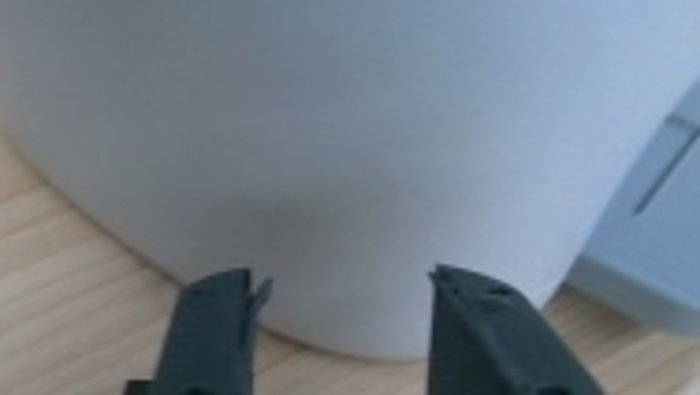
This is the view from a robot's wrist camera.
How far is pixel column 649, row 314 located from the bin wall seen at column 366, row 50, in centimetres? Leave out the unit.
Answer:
9.3
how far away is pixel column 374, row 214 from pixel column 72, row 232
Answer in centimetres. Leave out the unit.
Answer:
9.2
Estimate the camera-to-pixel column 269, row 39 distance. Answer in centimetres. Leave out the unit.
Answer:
12.0
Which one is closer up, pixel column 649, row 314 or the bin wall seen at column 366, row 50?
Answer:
bin wall seen at column 366, row 50
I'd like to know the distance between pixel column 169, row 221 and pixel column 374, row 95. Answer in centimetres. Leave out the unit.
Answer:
6.2
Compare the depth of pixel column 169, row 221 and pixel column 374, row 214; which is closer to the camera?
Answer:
pixel column 374, row 214
